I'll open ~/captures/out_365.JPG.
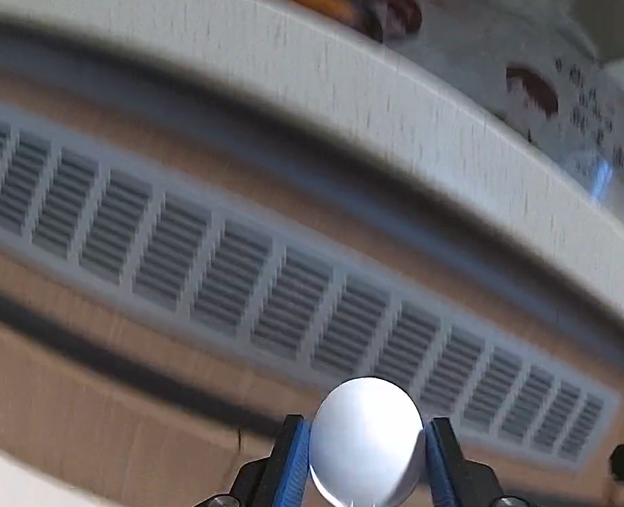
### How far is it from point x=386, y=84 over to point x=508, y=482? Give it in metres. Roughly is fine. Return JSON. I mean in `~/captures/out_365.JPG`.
{"result_m": 0.29}

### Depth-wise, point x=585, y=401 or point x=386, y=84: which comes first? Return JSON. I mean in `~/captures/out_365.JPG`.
{"result": "point x=386, y=84"}

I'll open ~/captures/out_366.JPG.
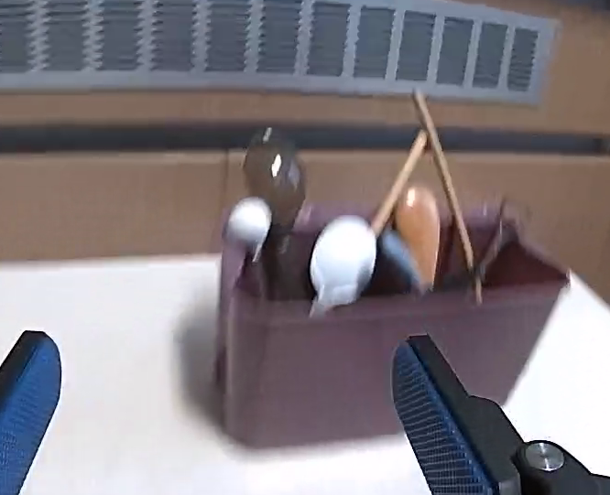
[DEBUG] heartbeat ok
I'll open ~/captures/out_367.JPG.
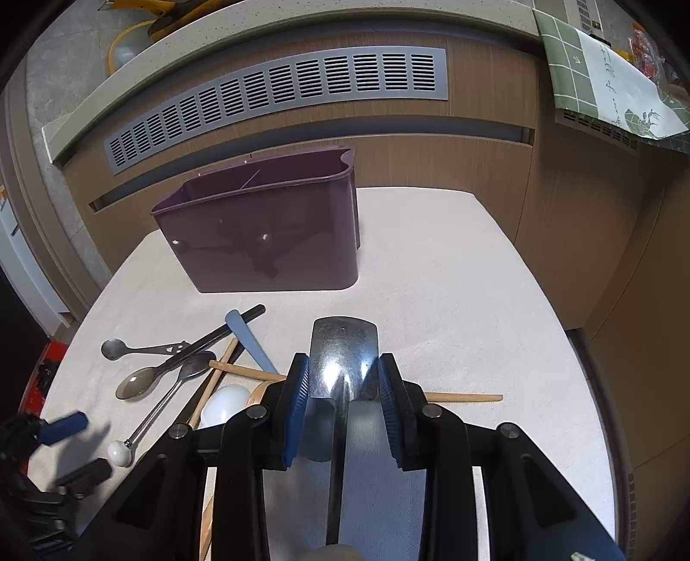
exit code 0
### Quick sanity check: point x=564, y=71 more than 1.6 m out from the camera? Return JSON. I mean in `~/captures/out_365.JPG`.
{"result": false}

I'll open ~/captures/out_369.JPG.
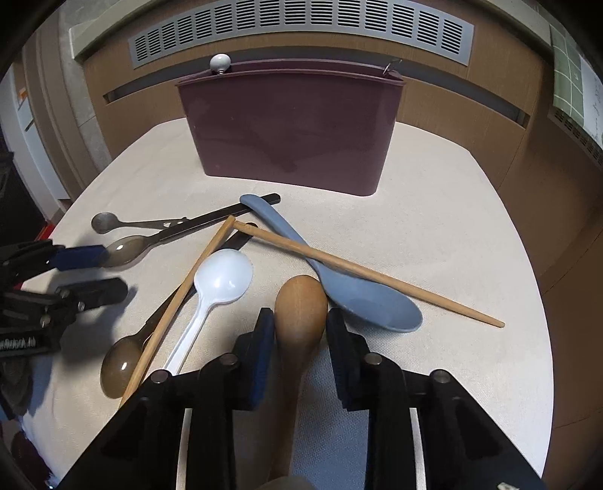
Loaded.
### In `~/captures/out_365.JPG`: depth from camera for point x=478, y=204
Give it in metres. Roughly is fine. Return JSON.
{"result_m": 0.22}

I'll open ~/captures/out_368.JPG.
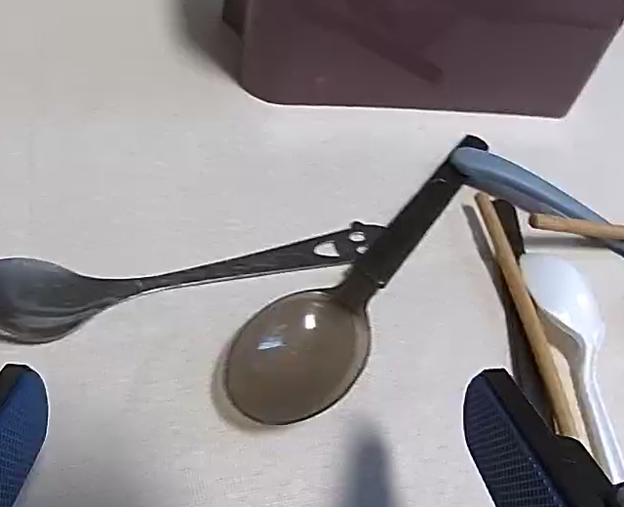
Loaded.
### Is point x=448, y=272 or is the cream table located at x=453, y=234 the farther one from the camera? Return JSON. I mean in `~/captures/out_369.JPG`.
{"result": "cream table located at x=453, y=234"}

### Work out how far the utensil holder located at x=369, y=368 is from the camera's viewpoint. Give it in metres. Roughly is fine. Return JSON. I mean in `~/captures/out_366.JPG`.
{"result_m": 0.27}

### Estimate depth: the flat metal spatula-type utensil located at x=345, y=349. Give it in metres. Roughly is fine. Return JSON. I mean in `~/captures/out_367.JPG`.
{"result_m": 0.12}

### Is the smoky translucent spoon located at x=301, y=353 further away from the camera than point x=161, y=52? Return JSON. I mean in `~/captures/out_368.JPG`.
{"result": false}

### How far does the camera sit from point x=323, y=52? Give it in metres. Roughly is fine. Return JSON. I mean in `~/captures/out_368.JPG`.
{"result_m": 0.22}

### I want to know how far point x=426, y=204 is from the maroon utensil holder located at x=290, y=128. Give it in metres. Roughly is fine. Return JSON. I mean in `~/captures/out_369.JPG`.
{"result_m": 0.14}

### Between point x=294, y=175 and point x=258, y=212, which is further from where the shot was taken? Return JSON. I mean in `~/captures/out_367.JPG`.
{"result": "point x=294, y=175"}

